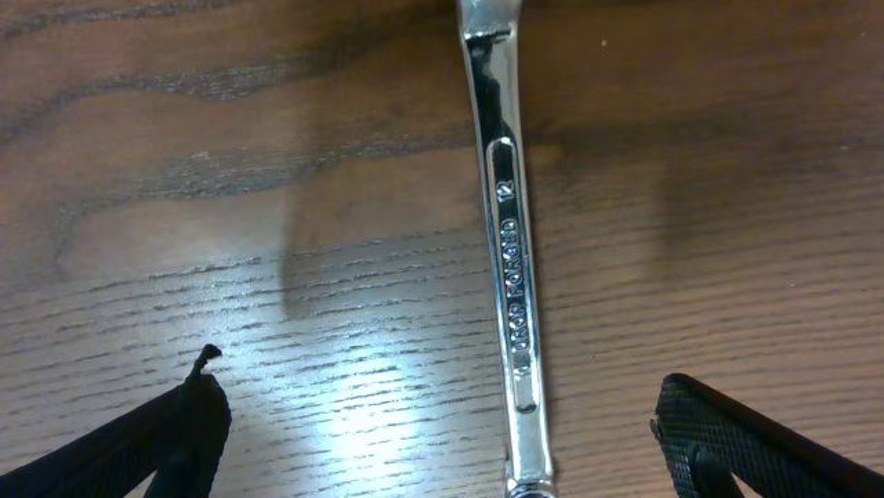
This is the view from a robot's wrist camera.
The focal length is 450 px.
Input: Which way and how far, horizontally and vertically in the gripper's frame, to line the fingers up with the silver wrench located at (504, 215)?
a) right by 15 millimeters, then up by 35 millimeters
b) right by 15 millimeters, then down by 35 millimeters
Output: a
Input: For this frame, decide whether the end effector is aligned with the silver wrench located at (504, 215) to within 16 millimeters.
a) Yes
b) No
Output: b
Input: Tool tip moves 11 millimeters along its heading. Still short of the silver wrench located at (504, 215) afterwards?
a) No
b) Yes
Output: b
